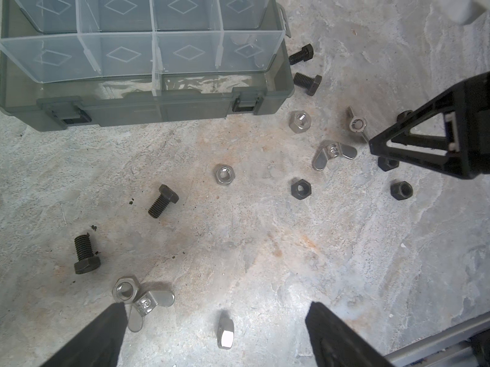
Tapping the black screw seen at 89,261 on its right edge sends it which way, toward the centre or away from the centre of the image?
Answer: away from the centre
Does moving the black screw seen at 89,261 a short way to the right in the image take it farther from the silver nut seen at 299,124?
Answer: no
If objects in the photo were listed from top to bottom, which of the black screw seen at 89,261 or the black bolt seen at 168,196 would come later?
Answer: the black screw
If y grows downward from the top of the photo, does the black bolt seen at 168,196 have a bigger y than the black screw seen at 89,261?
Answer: no
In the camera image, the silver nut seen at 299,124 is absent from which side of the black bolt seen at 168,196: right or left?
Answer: left
